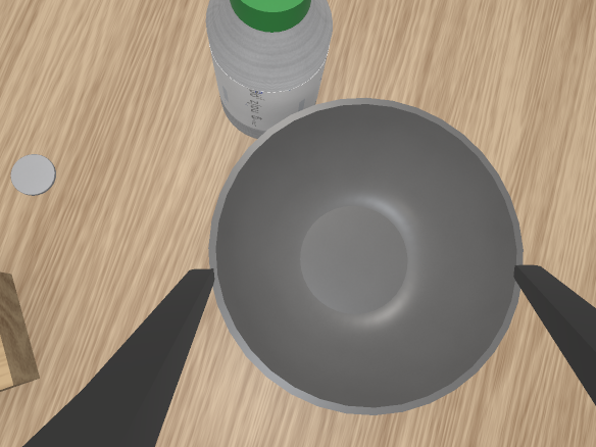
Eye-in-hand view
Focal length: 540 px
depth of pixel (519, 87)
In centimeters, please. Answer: about 29.5 cm
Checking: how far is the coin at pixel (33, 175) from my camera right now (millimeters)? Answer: about 269 mm
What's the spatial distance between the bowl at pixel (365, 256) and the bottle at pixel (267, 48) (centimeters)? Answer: about 11.6 cm
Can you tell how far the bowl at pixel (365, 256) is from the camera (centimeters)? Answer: about 27.0 cm
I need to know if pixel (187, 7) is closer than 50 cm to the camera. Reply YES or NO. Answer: YES
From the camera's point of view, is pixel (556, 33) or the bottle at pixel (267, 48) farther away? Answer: pixel (556, 33)
